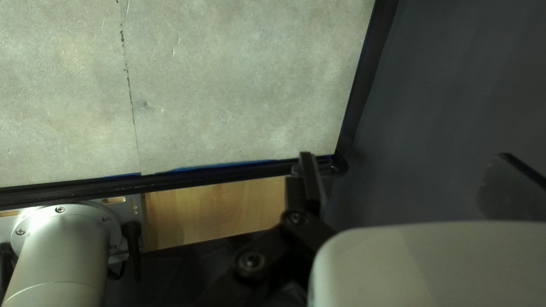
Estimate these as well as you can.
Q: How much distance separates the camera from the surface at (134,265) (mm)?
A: 452 millimetres.
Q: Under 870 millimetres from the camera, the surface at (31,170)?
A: yep
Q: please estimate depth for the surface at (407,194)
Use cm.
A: 44.7 centimetres or so.
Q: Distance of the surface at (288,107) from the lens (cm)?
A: 44.0 centimetres from the camera.
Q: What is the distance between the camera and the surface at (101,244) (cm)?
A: Roughly 37.6 centimetres from the viewpoint.
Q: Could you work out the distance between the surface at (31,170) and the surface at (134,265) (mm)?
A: The distance is about 191 millimetres.
